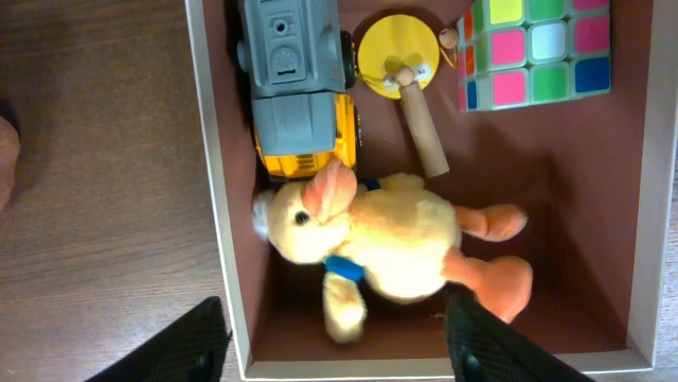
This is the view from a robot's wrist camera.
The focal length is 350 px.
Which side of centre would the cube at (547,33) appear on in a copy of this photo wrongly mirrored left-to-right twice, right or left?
right

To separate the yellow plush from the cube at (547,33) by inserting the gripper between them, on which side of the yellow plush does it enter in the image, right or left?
right

